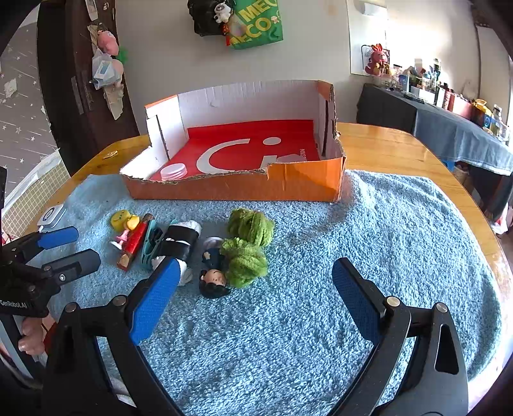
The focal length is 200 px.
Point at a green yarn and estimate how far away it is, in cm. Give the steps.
Position in the image: (253, 227)
Opposite edges: (230, 217), (272, 234)
Size in the image = √((272 − 230)² + (234 − 217)²) = 45 px
True size ≈ 4.1 cm
Distance = focal length × true size / size in the image = 200 × 4.1 / 45 = 18.2 cm
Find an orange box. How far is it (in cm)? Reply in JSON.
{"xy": [269, 100], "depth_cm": 33.7}
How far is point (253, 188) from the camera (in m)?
0.207
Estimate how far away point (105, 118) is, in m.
0.915
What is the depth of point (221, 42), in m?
0.935
